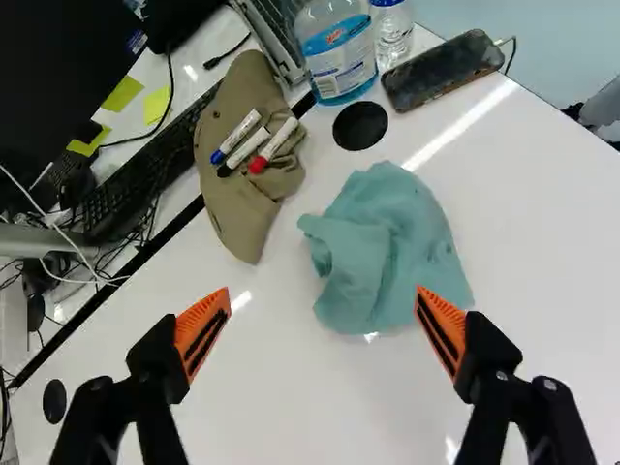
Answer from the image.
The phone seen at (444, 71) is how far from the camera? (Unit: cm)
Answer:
About 34.0 centimeters.
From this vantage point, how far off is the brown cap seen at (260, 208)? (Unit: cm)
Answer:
About 37.6 centimeters.
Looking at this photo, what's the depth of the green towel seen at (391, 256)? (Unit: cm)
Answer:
About 29.4 centimeters.
